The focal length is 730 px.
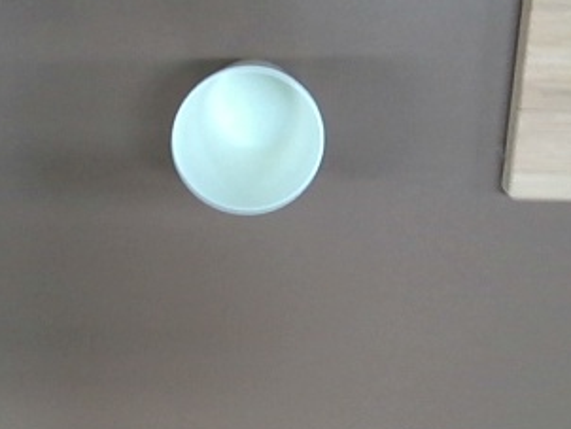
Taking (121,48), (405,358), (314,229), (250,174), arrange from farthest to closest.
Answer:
(405,358) > (314,229) > (121,48) > (250,174)

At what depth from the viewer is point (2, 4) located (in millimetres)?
416

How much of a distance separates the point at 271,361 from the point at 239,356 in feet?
0.073

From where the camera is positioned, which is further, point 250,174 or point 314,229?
point 314,229

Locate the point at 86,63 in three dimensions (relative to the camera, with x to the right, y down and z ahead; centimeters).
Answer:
(-12.0, -9.1, 42.9)

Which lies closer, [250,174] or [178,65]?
[250,174]

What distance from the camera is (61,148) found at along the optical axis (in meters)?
0.448

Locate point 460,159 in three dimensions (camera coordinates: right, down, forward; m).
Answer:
(0.106, -0.034, 0.455)

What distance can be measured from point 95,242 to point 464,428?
0.938ft

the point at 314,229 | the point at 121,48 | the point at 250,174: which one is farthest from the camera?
the point at 314,229

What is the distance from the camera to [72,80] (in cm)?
43.3

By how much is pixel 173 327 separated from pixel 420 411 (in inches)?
7.15

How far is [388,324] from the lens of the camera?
1.626ft

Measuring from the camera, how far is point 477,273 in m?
0.483

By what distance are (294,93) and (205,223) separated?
0.418 ft

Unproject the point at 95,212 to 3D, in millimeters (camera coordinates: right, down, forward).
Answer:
(-122, -1, 464)

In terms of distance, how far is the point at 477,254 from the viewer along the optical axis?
0.478m

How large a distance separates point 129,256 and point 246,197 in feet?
0.423

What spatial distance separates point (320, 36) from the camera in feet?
1.398

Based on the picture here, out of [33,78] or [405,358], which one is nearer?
[33,78]

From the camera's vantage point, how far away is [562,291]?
48.9cm

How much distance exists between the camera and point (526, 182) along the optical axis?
1.464ft

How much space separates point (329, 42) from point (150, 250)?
0.175 m
